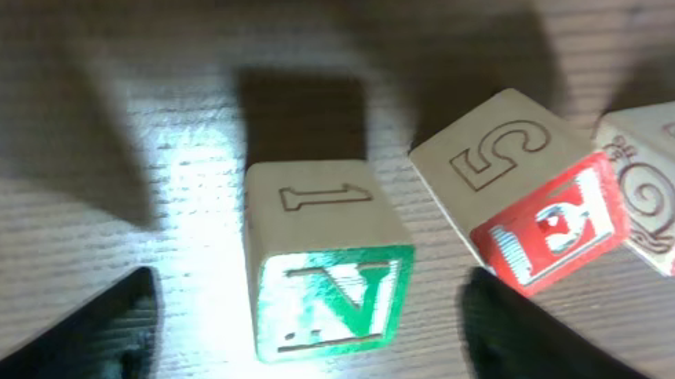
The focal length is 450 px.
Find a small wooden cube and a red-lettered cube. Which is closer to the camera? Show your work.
Small wooden cube: pixel (328, 244), depth ≈ 8.0 cm
Red-lettered cube: pixel (671, 142), depth ≈ 10.5 cm
Compare the depths: 8.0 < 10.5
Answer: small wooden cube
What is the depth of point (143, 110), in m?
0.090
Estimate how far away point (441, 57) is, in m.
0.099
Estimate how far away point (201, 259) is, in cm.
11.2
